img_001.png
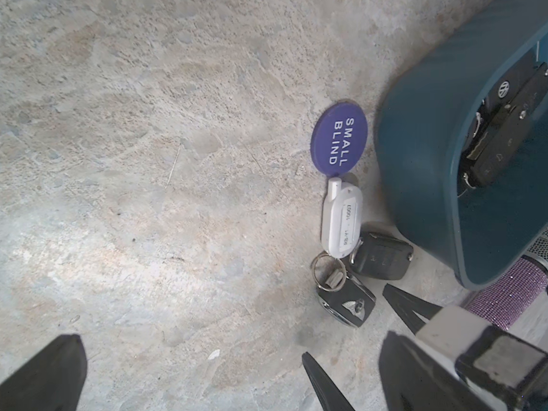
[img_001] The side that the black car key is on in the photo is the right.
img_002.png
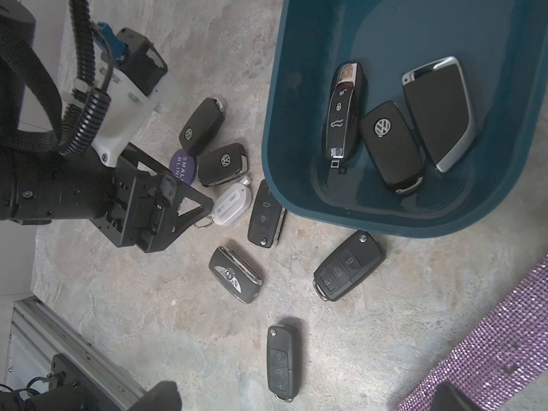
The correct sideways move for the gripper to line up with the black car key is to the right.
